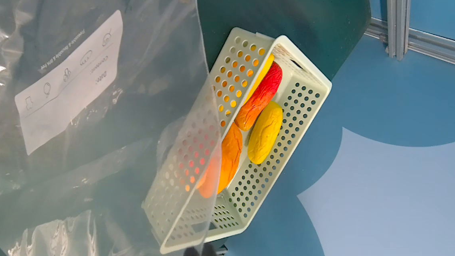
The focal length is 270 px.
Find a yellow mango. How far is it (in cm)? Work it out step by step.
Position in the image: (266, 128)
Edge pixels: (252, 161), (278, 103)
Span in pixels = sqrt((278 - 252)^2 + (161 - 103)^2) = 64 px
True span ≈ 11.7 cm
Distance from the camera = focal length * true span / span in pixels = 270 * 11.7 / 64 = 49.4 cm
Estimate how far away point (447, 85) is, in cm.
58.2
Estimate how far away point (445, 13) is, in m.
0.53
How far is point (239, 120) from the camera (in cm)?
44.3
